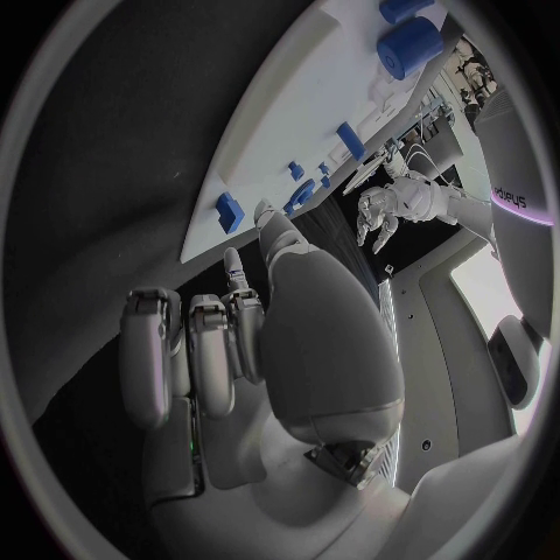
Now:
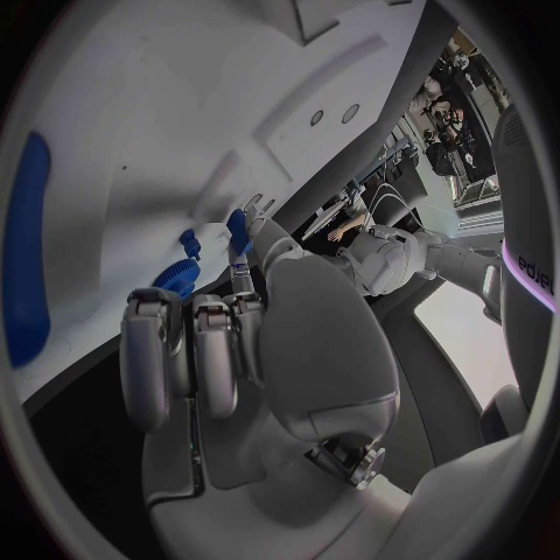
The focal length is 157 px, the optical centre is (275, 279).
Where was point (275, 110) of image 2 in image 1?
[364, 120]
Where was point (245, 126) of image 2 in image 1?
[355, 126]
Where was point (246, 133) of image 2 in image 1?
[354, 127]
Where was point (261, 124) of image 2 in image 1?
[359, 124]
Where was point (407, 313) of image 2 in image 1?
[444, 275]
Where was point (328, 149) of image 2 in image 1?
[378, 127]
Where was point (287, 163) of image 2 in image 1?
[361, 137]
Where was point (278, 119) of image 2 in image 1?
[364, 123]
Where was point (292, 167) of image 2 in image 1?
[362, 138]
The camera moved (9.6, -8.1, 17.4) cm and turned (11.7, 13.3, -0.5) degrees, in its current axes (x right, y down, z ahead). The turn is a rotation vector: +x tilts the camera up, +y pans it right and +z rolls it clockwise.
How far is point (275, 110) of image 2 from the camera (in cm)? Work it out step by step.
In image 1: (364, 120)
Lens distortion: too large to triangulate
Depth: about 7.4 cm
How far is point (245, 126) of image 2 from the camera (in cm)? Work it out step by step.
In image 1: (355, 126)
Lens distortion: too large to triangulate
Depth: about 7.3 cm
